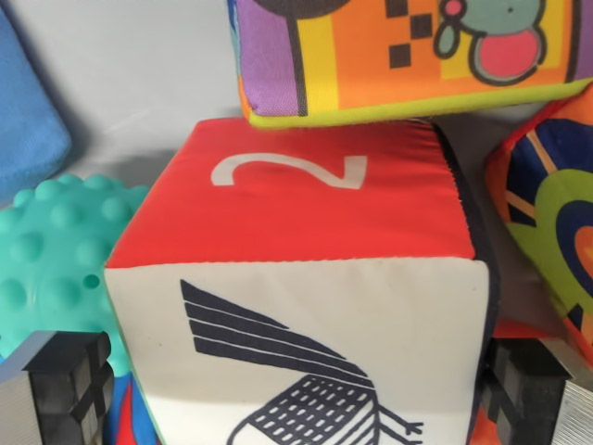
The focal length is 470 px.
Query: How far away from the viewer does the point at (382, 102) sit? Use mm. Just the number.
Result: 96
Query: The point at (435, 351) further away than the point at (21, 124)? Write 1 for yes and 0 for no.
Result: 0
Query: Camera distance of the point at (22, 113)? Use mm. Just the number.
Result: 161
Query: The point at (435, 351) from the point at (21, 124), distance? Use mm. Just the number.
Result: 151
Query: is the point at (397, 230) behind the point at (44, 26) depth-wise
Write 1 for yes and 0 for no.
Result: 0
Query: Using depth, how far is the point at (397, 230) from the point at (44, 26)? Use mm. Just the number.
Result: 152
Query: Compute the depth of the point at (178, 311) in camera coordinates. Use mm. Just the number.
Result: 96
